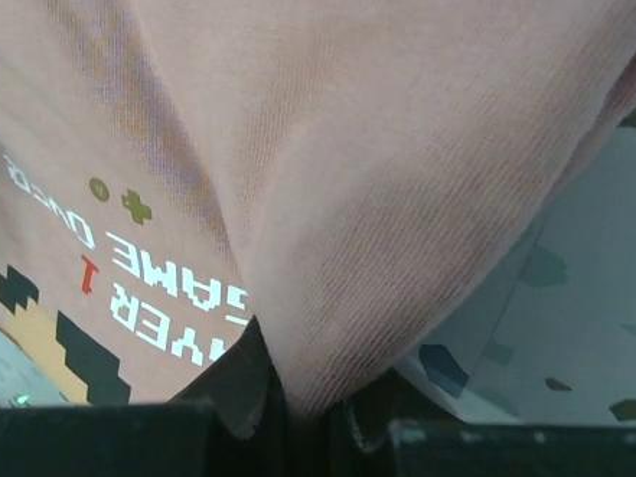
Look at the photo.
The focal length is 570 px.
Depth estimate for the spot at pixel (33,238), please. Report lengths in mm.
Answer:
Its depth is about 200 mm.
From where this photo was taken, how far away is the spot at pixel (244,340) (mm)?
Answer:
107 mm.
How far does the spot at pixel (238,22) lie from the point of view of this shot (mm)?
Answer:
110 mm, roughly.
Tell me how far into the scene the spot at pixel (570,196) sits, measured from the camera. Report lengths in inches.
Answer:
Maybe 4.0 in.
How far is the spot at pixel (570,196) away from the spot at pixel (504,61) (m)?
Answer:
Close to 0.034 m.
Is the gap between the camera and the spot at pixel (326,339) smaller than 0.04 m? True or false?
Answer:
false
